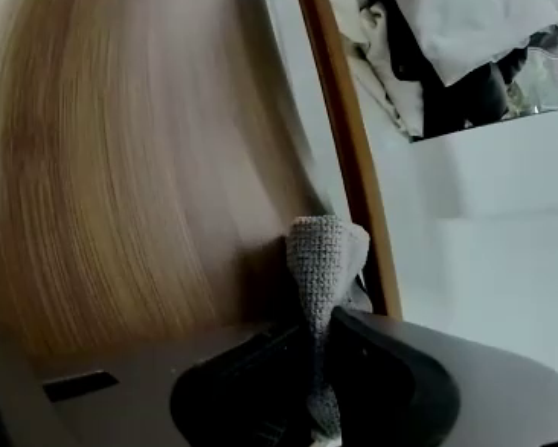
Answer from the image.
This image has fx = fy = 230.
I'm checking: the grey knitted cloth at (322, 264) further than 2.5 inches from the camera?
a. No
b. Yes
b
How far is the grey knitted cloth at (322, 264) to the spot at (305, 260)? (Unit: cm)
0.8 centimetres.
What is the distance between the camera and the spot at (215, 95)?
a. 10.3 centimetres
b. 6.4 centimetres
a
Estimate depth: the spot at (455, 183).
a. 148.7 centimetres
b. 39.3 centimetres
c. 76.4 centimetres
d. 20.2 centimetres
d
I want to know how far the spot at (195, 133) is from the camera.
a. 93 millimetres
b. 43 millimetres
a
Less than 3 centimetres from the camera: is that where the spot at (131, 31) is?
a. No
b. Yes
a
